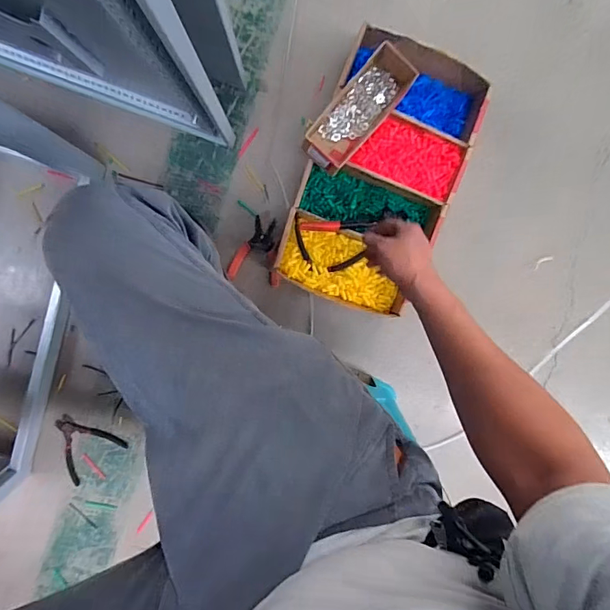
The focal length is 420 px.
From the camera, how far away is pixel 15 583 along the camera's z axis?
0.997 meters

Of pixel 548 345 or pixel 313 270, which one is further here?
pixel 548 345

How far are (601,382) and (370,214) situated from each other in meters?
0.727

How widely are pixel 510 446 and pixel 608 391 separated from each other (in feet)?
2.867

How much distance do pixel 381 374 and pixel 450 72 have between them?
25.85 inches

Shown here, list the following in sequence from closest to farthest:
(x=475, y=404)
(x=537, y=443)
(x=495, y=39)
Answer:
1. (x=537, y=443)
2. (x=475, y=404)
3. (x=495, y=39)

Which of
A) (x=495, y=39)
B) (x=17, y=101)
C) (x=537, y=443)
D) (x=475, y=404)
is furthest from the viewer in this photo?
(x=495, y=39)

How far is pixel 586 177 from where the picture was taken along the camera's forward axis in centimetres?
98.0

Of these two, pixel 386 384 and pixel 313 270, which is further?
pixel 386 384

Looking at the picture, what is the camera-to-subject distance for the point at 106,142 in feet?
2.922

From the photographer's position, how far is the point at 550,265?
990 millimetres

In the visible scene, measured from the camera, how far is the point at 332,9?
0.869m

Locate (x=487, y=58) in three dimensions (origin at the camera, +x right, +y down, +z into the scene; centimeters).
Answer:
(41.9, -56.7, 97.1)

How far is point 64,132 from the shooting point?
0.864m

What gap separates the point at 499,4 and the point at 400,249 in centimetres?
80.3

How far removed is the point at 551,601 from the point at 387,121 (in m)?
0.815

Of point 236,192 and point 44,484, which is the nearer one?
point 236,192

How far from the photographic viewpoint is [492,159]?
994 millimetres

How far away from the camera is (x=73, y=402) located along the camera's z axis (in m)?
0.917

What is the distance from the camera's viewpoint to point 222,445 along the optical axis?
377 mm

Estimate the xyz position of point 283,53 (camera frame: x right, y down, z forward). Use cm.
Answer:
(-4.5, -53.4, 89.6)

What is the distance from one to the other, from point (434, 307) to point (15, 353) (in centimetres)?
87.6

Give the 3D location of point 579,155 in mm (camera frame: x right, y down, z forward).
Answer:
(633, -344, 975)
